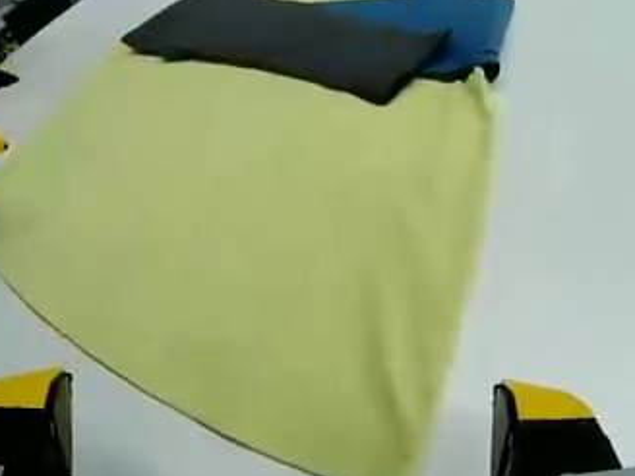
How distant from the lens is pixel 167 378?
6.26 inches

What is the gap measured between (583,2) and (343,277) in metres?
0.383

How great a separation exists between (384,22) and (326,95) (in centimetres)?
10.4

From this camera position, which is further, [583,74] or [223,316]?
[583,74]

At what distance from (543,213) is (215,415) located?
172mm

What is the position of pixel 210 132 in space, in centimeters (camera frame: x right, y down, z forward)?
(-6.8, -6.7, 24.7)

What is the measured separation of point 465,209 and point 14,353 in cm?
24.6

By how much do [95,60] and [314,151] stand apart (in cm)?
30.5

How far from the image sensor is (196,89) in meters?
0.279

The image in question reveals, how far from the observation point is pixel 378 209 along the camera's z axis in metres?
0.193

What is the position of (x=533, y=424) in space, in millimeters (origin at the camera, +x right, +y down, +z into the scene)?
(51, 45, 80)

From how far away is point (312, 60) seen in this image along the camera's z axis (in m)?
0.271

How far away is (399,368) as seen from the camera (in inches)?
5.89

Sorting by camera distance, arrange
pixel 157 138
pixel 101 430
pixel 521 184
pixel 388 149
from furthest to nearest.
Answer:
1. pixel 157 138
2. pixel 388 149
3. pixel 521 184
4. pixel 101 430

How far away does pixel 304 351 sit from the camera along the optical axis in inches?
6.29

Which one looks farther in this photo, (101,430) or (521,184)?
(521,184)

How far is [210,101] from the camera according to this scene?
10.50 inches

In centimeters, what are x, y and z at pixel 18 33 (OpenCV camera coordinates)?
(-185.6, -124.9, 181.0)

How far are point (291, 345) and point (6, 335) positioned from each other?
0.165 meters

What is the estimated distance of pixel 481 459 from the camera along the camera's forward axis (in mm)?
124

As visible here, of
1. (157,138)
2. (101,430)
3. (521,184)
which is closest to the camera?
(101,430)

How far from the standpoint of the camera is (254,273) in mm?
183

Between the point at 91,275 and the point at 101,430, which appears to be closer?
the point at 101,430
